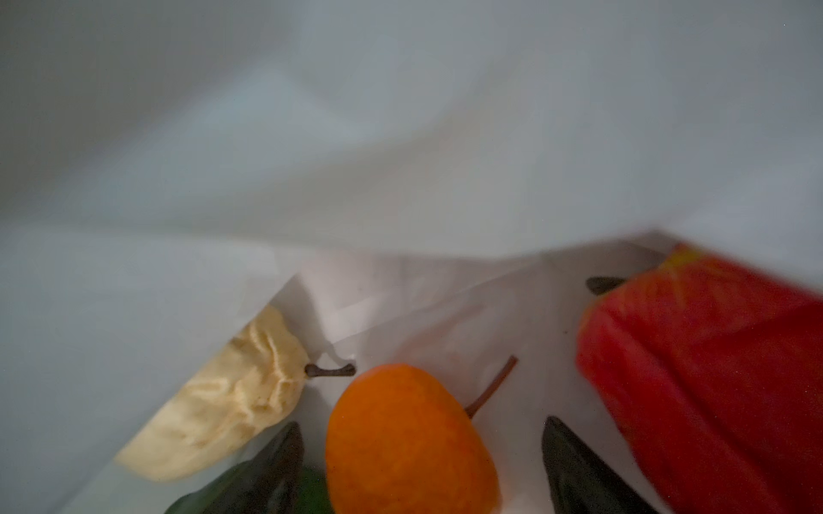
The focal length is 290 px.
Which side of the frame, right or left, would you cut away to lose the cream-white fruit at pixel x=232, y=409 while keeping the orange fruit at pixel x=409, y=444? Left
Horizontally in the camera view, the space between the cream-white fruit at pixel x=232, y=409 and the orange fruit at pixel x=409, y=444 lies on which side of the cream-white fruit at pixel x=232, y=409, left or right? Right
